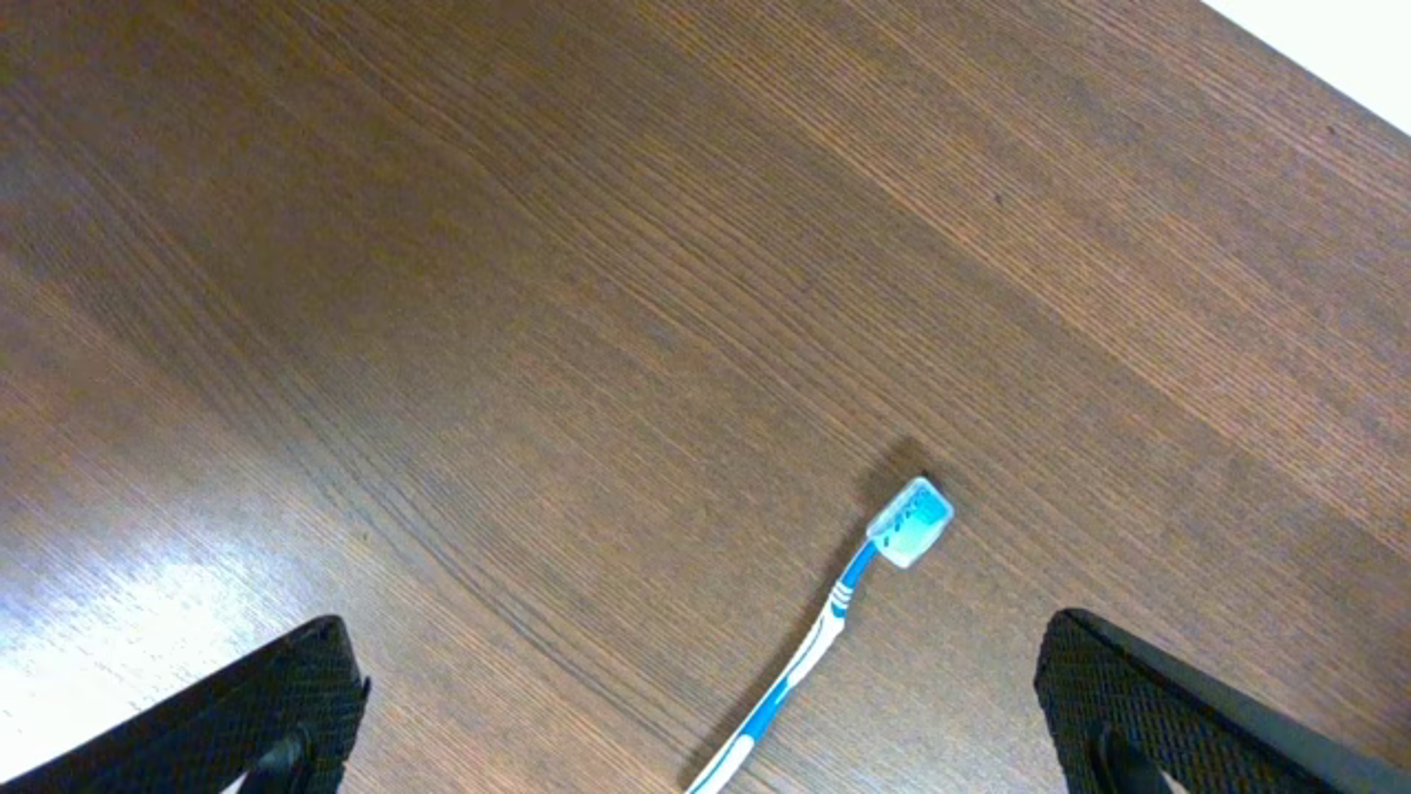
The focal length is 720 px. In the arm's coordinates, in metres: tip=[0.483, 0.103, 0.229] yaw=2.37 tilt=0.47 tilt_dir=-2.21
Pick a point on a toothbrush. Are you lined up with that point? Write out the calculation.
Toothbrush: pixel (909, 526)
Going straight down, the gripper lands at: (742, 478)
Gap right in the image ≈ 0.074 m
Gap up in the image ≈ -0.019 m
Image right, in the arm's axes = (cos(yaw), sin(yaw)) = (cos(2.37), sin(2.37)) = (-0.717, 0.697)
Image up, in the arm's axes = (-sin(yaw), cos(yaw)) = (-0.697, -0.717)
Move = gap right × image right + gap up × image up = 0.074 × (-0.717, 0.697) + (-0.019) × (-0.697, -0.717) = (-0.040, 0.065) m
New position = tip + move = (0.483, 0.103) + (-0.040, 0.065) = (0.443, 0.168) m
Distance to move = √((-0.040)² + 0.065²) = 0.076 m
Lined up (within 0.02 m)? 0.076 ≥ 0.02, so no
